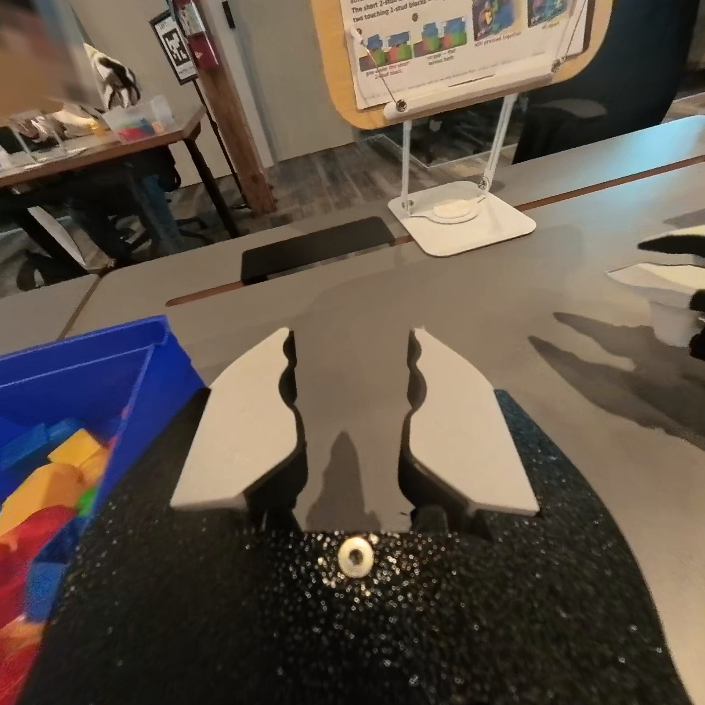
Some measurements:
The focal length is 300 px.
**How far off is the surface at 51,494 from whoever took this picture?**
~0.20 m

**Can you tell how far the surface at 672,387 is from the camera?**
~0.24 m

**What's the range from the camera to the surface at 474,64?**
~0.35 m

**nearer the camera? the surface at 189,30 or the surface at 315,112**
The surface at 189,30

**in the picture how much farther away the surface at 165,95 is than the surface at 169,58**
~0.78 m

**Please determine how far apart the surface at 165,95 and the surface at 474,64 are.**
~3.66 m

